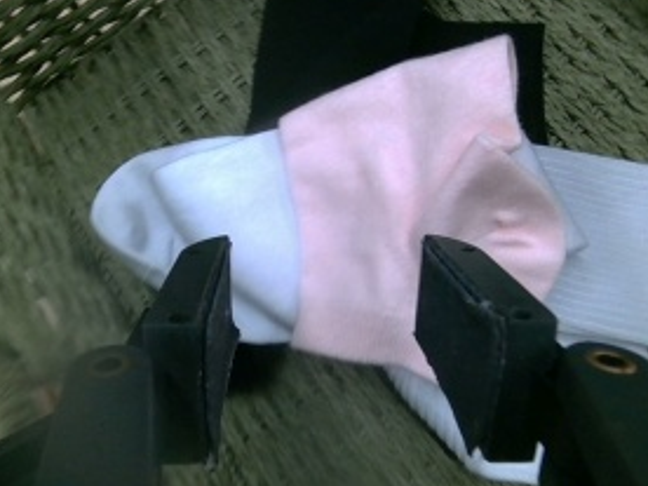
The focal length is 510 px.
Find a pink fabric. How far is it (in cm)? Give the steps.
Position in the image: (405, 170)
Edges: (302, 254), (541, 186)
Apparent size = sqrt((541 - 302)^2 + (254 - 186)^2) = 248 px
True size: about 7.9 cm
Distance = focal length * true size / apparent size = 510 * 7.9 / 248 = 16.2 cm
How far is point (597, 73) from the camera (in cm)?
20.9
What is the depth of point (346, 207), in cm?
17.9
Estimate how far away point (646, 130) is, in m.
0.202
